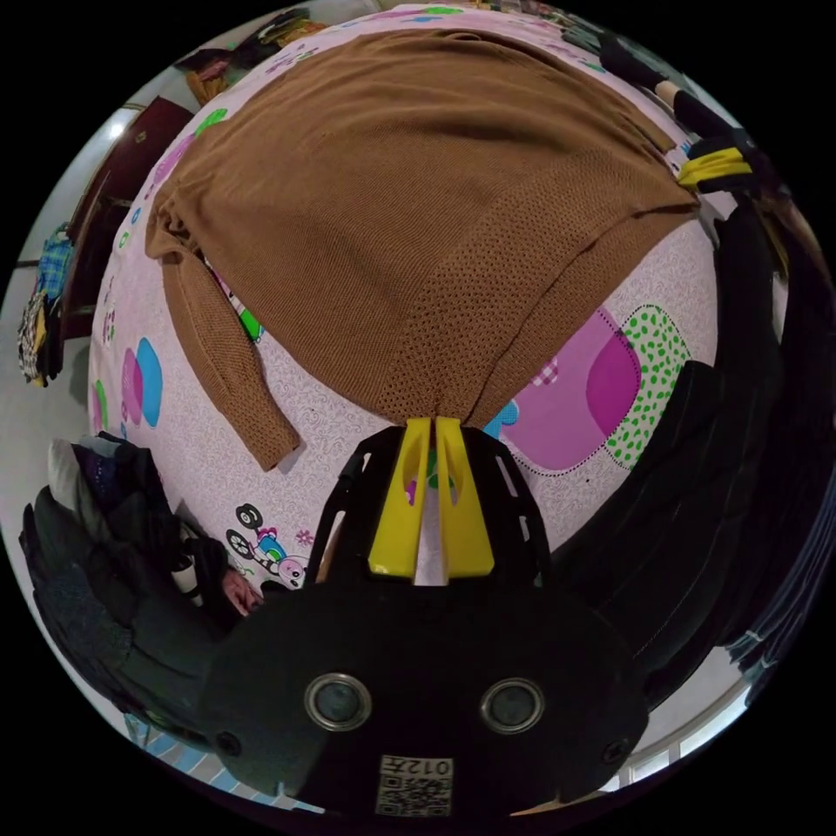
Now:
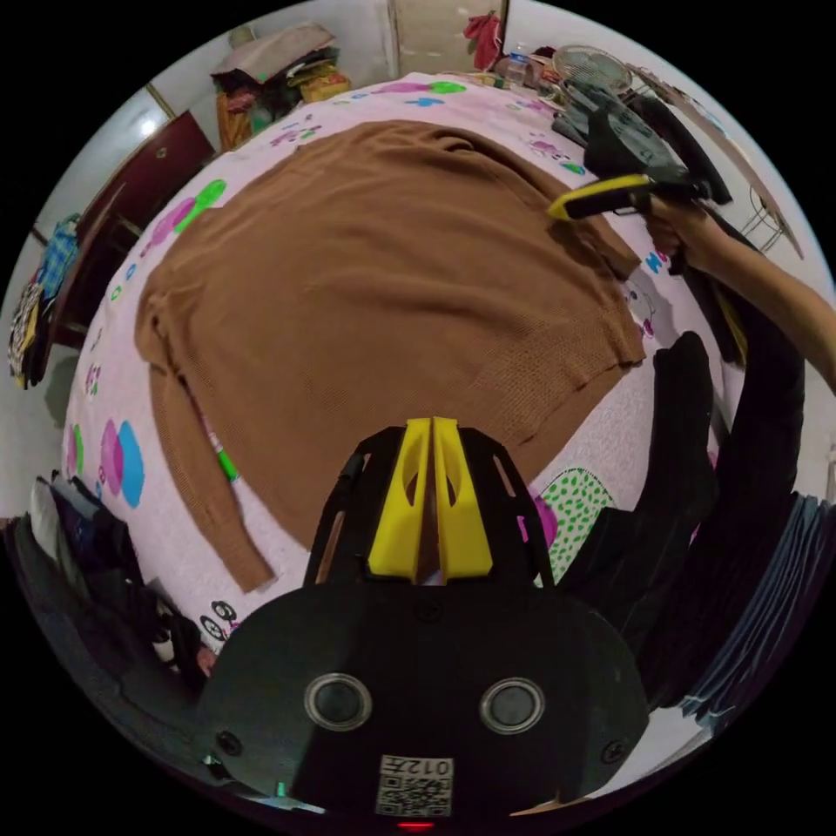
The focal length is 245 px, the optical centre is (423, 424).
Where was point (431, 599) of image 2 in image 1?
on the gripper
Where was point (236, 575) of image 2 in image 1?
[258, 451]
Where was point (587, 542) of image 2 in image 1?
[671, 402]
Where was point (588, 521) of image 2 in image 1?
[670, 375]
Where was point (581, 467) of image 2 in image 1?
[658, 305]
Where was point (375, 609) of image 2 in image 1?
on the gripper
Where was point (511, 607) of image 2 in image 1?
on the gripper
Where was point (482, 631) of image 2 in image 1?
on the gripper
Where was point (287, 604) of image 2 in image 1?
on the gripper
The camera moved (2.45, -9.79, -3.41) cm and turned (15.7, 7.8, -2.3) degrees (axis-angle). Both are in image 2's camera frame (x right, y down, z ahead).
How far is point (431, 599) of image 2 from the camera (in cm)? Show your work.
Match in image 1: it moves with the camera, so can't triangulate
Estimated depth ~ 4.9 cm
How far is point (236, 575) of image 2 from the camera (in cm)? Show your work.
Match in image 1: (258, 451)
Lens distortion: too large to triangulate
Estimated depth ~ 20.2 cm
